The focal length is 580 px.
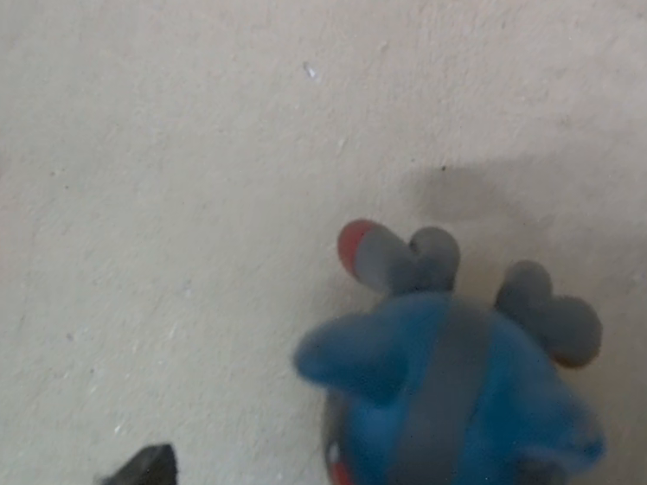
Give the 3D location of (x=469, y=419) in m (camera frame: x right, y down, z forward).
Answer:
(0.017, 0.019, 0.069)

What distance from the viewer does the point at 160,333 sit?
0.156 metres

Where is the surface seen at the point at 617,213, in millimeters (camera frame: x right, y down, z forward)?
(63, -6, 117)

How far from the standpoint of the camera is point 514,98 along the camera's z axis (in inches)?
4.98

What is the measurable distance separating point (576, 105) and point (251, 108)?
0.080 meters

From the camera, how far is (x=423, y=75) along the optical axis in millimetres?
135

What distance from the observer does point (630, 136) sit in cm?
11.7

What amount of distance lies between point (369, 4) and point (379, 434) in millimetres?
103

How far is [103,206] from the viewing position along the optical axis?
6.48 inches

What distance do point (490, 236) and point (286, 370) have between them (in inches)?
2.16

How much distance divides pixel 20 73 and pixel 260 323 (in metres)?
0.099

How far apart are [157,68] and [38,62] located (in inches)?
1.51

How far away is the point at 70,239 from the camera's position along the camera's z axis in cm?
16.7

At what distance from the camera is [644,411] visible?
0.114 m

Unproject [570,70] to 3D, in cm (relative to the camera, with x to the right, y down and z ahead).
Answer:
(5.6, -3.7, 12.2)

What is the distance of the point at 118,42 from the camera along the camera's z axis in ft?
0.546

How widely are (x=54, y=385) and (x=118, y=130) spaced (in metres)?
0.061

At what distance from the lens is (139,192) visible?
0.161 metres
